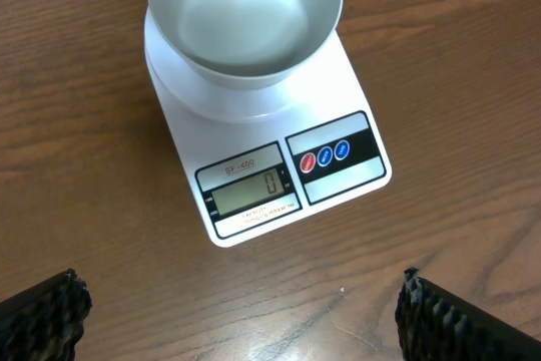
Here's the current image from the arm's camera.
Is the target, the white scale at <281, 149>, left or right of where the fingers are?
right
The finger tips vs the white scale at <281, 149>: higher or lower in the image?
lower
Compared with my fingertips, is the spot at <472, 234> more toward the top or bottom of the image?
top
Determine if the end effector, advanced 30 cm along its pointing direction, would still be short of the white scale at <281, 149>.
nope
